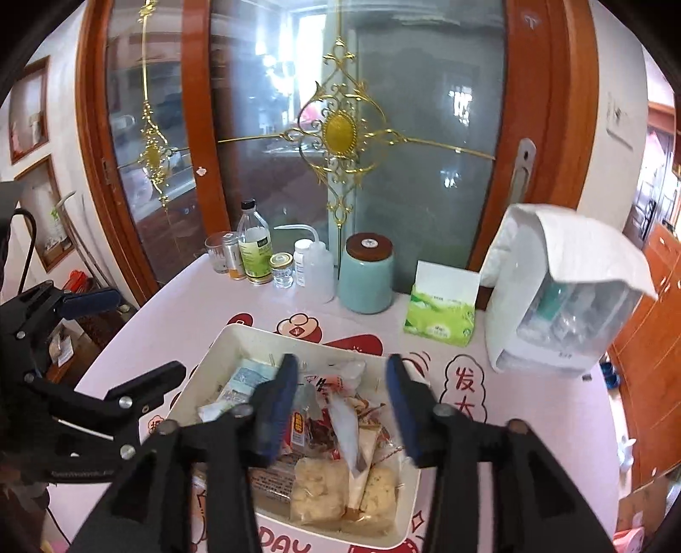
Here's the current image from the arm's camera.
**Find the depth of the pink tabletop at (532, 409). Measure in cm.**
33.5 centimeters

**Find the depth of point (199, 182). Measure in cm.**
55.0 centimeters

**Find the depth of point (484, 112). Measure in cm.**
31.9 centimeters

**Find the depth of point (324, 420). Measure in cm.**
32.1 centimeters

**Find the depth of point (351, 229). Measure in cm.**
55.4 centimeters

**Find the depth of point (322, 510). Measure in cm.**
21.0 centimeters

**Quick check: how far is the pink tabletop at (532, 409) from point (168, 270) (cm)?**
130.6 centimeters

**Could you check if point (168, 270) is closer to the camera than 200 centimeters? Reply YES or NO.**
YES

